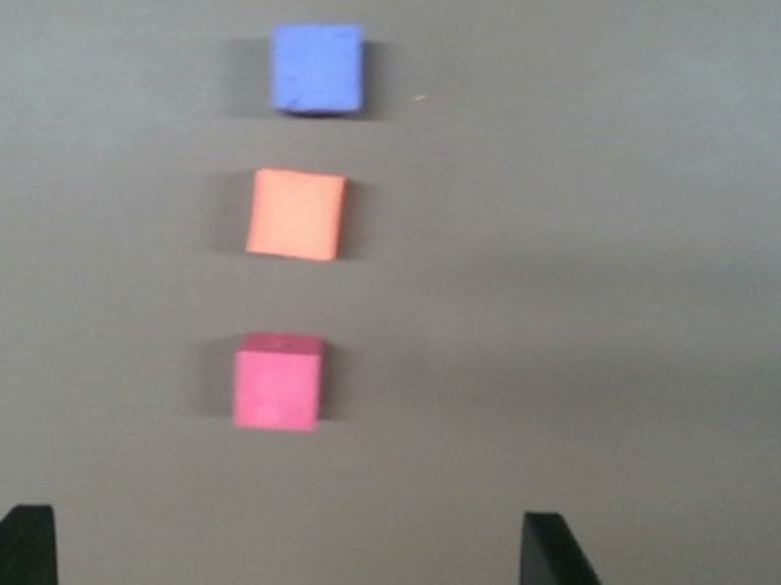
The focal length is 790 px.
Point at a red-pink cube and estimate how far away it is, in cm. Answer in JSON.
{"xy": [277, 366], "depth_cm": 58.6}
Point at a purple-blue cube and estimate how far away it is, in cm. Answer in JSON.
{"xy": [314, 55], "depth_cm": 56.0}
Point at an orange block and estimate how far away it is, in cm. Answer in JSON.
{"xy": [295, 204], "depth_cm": 57.7}
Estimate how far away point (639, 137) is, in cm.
62.0
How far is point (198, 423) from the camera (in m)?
0.651
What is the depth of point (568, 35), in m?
0.611
